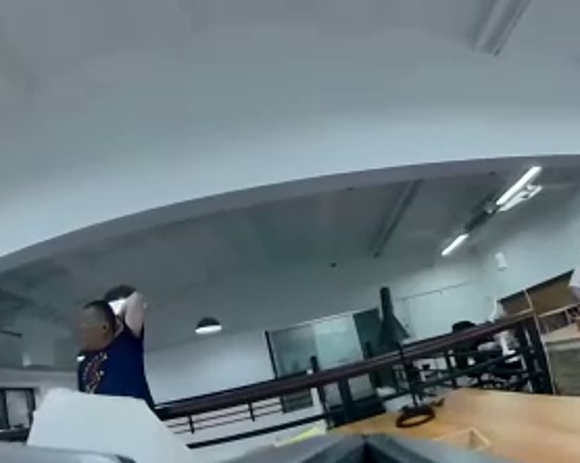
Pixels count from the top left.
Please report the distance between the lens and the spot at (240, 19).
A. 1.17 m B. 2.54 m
B
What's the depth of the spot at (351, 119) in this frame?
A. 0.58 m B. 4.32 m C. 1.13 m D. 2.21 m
D
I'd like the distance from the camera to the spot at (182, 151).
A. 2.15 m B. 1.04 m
A
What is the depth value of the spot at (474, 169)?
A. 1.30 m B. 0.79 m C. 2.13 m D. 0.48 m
C
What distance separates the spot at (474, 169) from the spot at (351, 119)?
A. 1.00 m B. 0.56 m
A
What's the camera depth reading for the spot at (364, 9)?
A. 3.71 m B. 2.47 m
B
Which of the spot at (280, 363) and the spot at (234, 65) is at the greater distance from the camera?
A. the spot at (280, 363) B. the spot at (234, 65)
A
